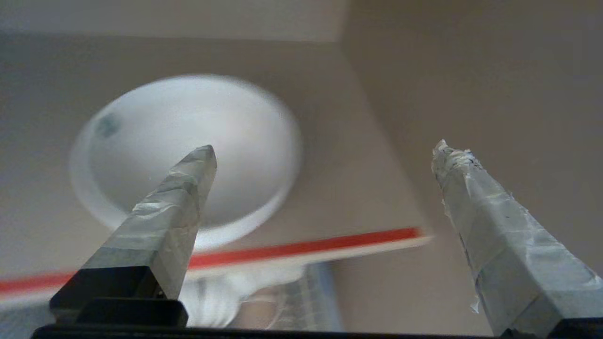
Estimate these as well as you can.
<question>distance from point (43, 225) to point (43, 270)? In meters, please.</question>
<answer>0.032</answer>
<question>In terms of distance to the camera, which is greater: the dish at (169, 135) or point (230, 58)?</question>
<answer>point (230, 58)</answer>
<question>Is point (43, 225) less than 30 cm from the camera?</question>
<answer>yep</answer>
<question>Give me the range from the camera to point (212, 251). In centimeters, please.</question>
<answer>20.1</answer>
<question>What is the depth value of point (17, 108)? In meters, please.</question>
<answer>0.256</answer>
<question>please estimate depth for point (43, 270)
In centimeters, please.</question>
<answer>17.8</answer>
